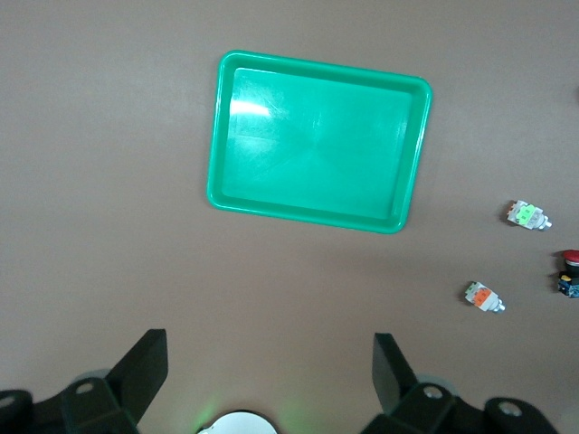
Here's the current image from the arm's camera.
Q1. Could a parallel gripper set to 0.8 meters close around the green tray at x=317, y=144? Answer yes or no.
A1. yes

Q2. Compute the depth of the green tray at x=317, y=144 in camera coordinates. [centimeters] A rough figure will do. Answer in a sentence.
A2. The camera is separated from the green tray at x=317, y=144 by 59 centimeters.

